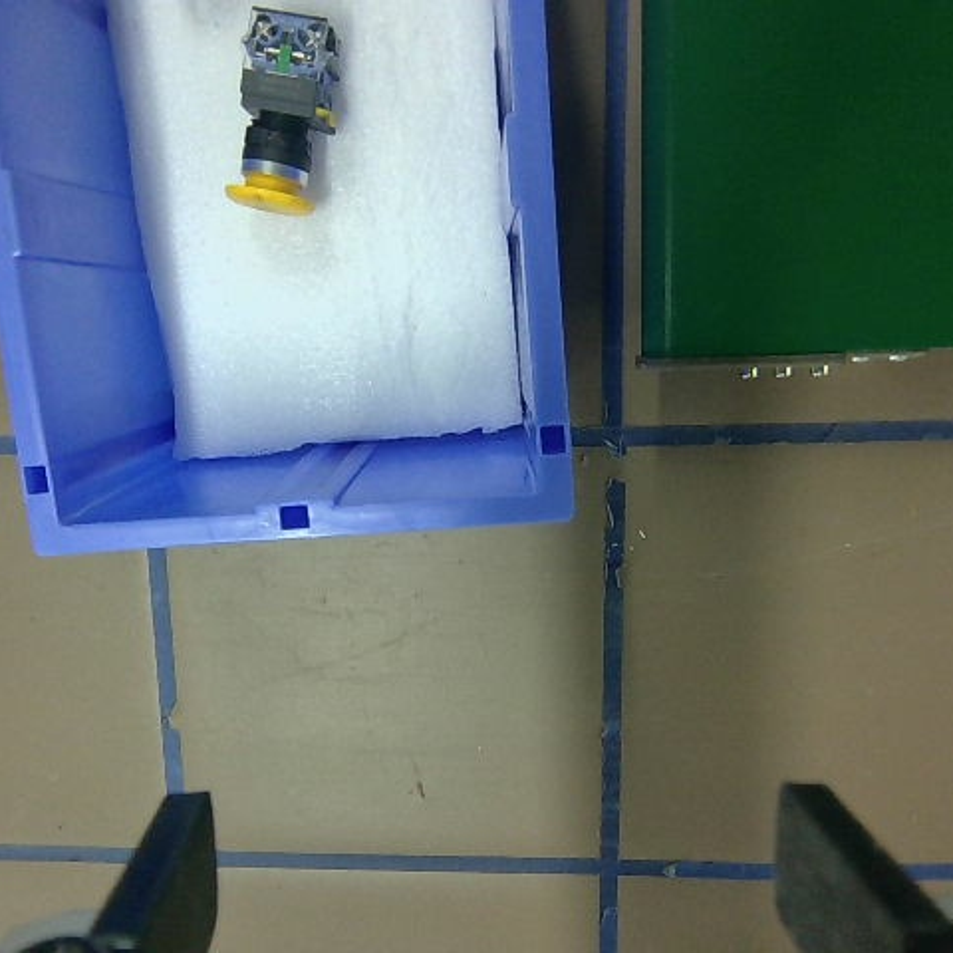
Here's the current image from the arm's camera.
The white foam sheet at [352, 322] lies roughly 29.4 centimeters from the fingertips.
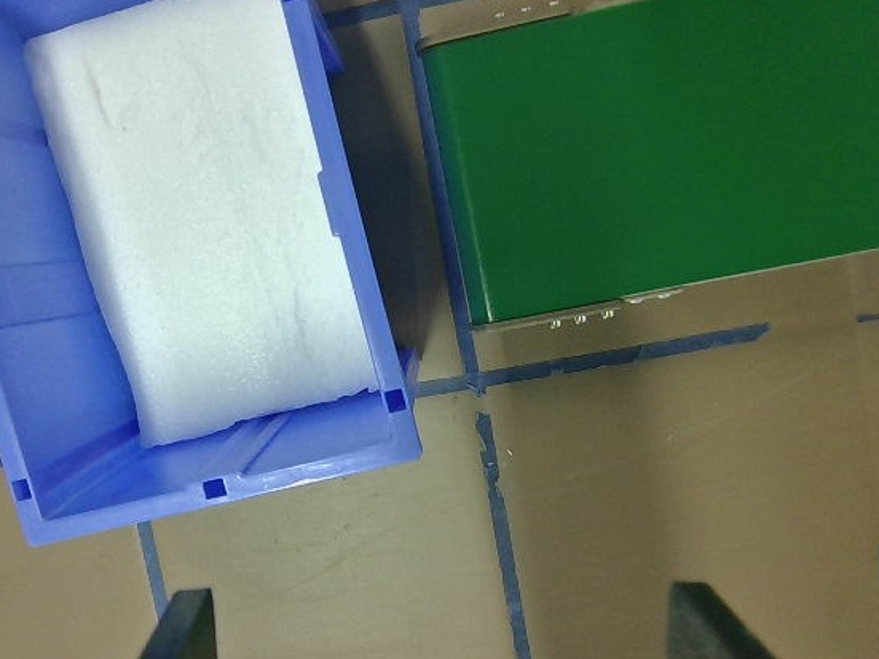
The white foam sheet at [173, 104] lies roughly 36.6 centimeters from the fingertips.
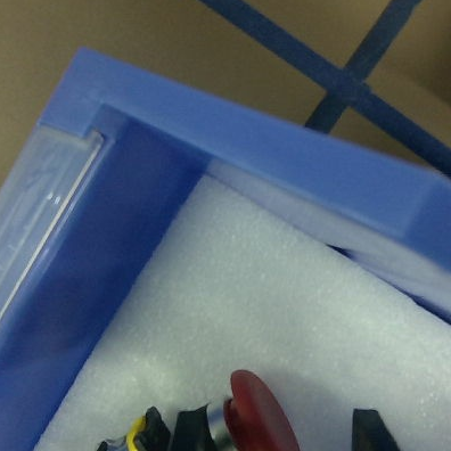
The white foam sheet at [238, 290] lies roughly 5.4 centimeters from the fingertips.
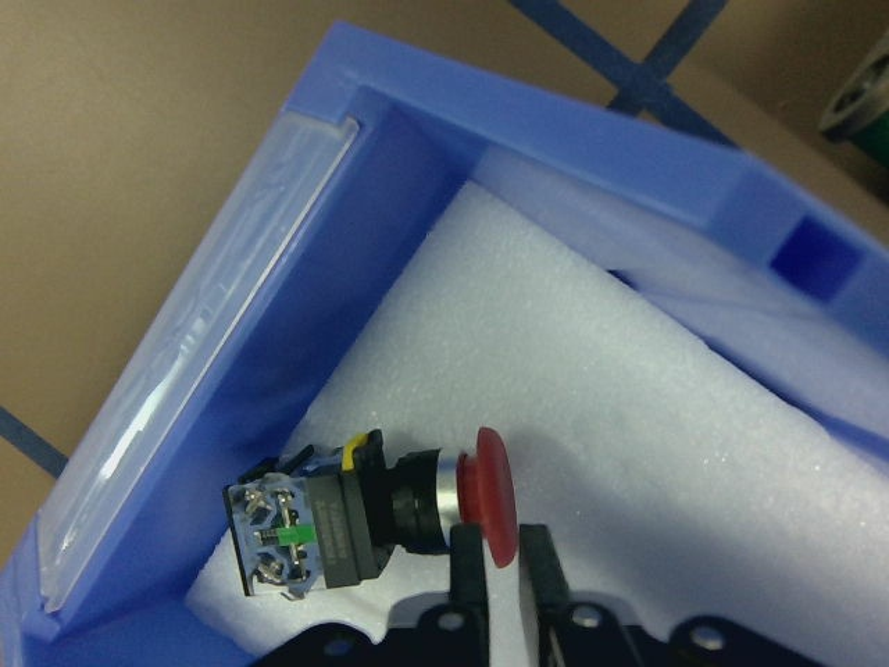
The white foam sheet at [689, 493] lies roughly 7.4 centimeters from the fingertips.
